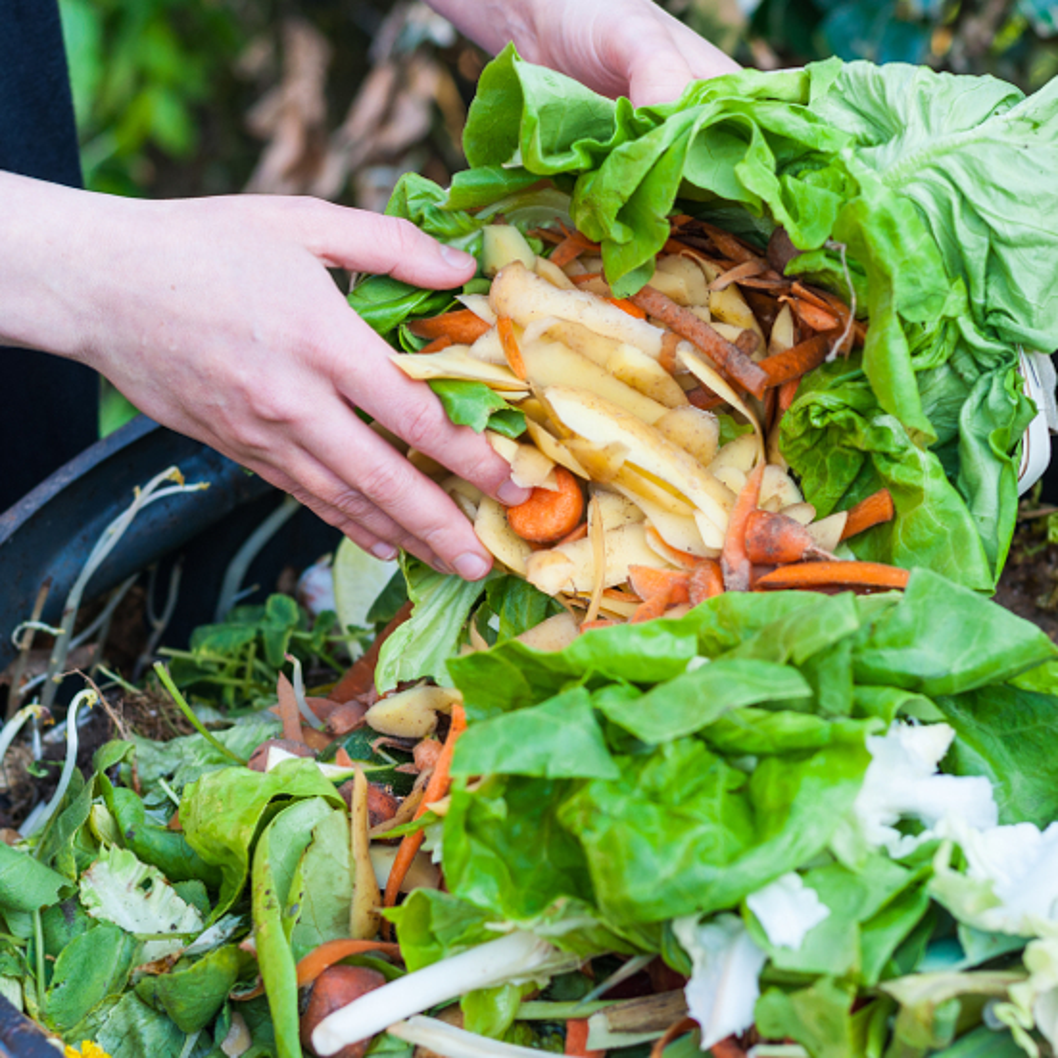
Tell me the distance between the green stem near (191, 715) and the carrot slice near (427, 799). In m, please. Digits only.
0.14

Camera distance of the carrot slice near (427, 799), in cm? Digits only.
54

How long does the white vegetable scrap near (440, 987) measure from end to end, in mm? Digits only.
88

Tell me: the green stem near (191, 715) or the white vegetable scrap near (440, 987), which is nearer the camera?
white vegetable scrap

